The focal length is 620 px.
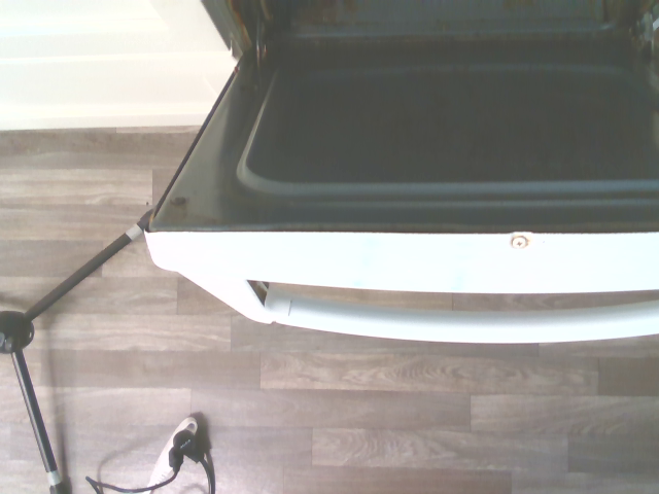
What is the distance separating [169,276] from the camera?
116.7cm
